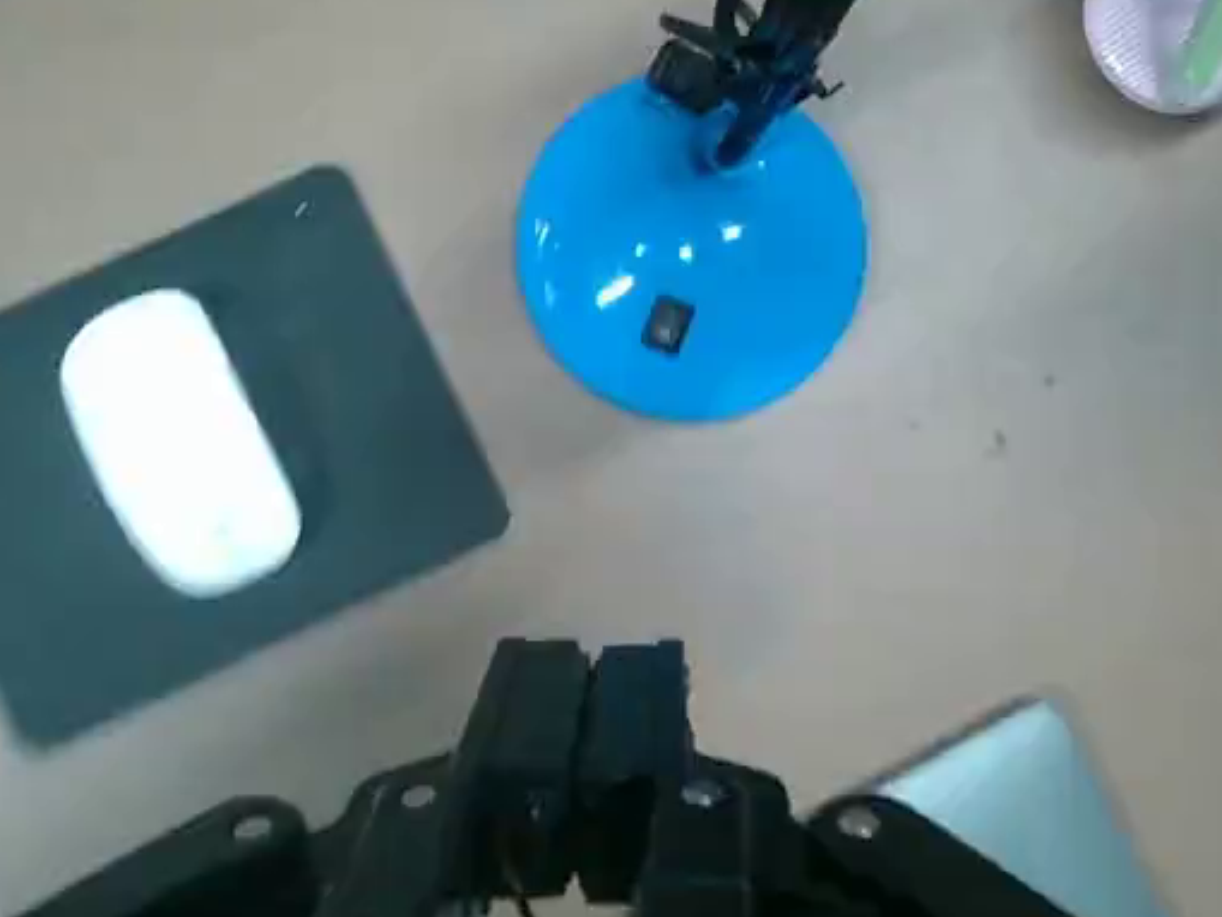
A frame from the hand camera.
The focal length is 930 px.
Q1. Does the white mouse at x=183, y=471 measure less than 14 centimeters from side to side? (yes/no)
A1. yes

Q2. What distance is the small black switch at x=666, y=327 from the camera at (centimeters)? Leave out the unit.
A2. 35.8

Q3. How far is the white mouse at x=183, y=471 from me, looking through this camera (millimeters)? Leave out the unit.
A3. 337

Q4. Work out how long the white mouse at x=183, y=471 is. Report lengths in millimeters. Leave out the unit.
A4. 114

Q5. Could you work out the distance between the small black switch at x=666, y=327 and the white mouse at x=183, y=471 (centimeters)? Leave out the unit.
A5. 18.5

